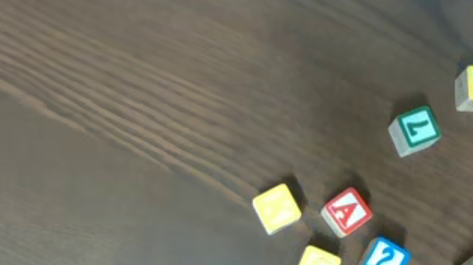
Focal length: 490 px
Seen from the camera, the green-edged cube @ (x=413, y=130) lies at a depth of 40.8 centimeters.
Measured across, the green-edged cube @ (x=413, y=130) comes to 3.8 centimeters.
